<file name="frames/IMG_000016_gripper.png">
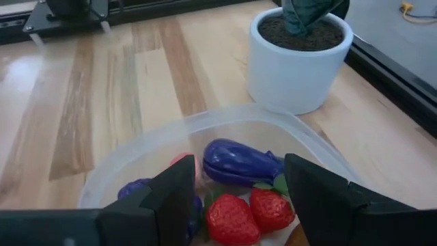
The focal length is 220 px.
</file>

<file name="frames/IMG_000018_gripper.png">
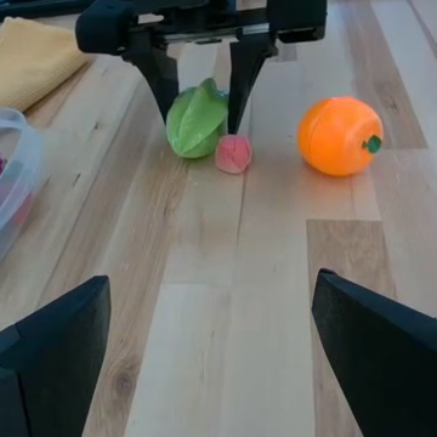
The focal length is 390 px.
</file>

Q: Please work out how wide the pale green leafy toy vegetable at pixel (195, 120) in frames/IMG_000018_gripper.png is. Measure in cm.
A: 4.6
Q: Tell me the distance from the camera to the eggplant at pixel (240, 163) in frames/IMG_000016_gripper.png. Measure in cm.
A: 16.0
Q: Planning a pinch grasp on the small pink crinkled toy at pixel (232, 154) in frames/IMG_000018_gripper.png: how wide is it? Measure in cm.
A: 2.7
